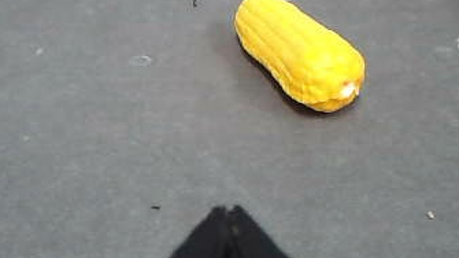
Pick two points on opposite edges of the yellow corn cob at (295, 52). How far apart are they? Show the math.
Physical size: about 4.9 cm
Edges: (276, 83), (317, 21)
Apparent size = sqrt((317 - 276)^2 + (83 - 21)^2) = 74 px
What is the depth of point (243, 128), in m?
0.363
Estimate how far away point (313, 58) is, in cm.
36.1
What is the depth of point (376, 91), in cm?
39.7
